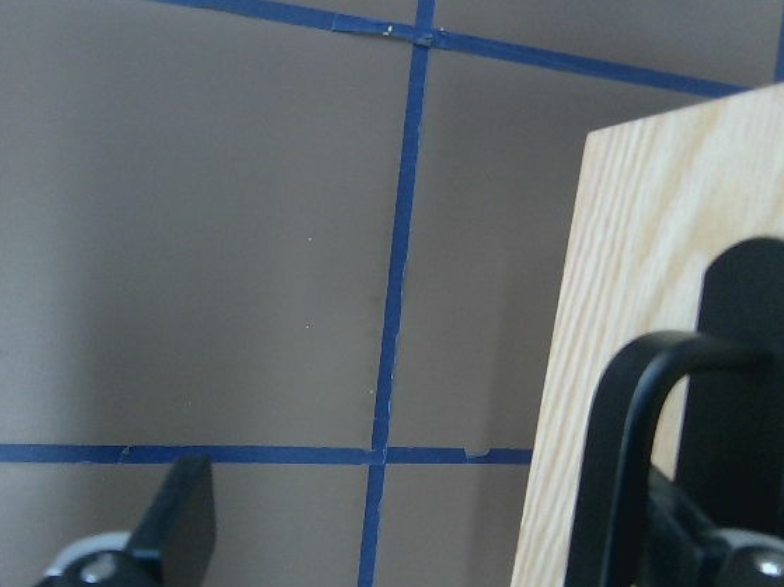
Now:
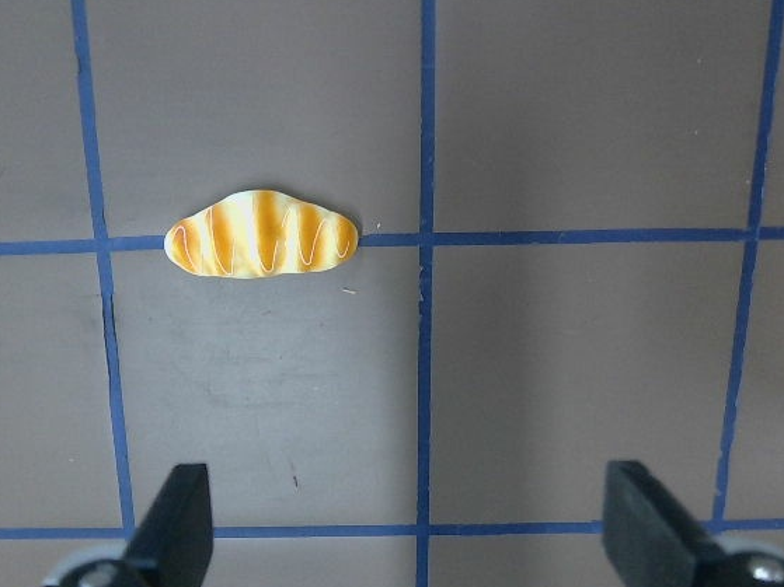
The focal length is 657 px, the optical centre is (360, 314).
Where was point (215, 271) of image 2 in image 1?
out of view
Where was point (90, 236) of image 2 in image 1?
out of view
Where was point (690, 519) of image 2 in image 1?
on the gripper
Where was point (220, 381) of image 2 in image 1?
out of view
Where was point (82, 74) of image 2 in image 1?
out of view
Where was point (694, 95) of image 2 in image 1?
[301, 281]
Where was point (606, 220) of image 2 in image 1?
[185, 433]
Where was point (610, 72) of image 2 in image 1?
[188, 241]
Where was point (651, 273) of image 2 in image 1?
[248, 503]
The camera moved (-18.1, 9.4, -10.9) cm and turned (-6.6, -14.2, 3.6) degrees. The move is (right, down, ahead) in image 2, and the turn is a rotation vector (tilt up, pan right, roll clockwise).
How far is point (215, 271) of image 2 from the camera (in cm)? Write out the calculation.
Match in image 1: out of view, so can't triangulate
Estimated depth ~ 46.5 cm
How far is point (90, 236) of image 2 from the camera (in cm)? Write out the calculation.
Match in image 1: out of view, so can't triangulate
Estimated depth ~ 48.2 cm
